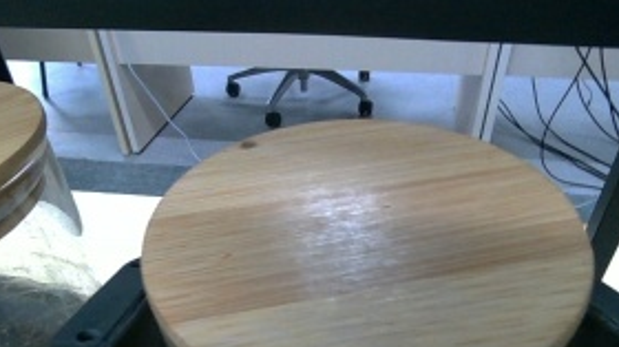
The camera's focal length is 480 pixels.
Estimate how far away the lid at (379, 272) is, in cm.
6.2
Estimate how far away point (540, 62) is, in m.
1.331
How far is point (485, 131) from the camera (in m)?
1.489
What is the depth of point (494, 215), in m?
0.070
